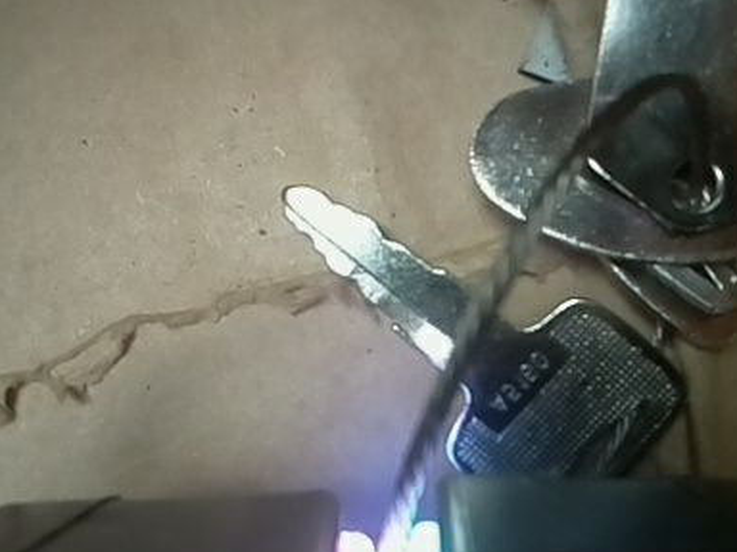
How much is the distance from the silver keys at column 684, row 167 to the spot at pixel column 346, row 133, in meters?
0.038 m

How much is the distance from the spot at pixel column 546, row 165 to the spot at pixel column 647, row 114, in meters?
0.012 m

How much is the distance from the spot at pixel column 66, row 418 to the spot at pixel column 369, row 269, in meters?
0.041 m

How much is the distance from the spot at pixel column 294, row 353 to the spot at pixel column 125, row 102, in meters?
0.038 m

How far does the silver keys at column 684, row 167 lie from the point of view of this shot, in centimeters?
6.7 cm

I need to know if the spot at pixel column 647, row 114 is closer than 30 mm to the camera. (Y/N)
N

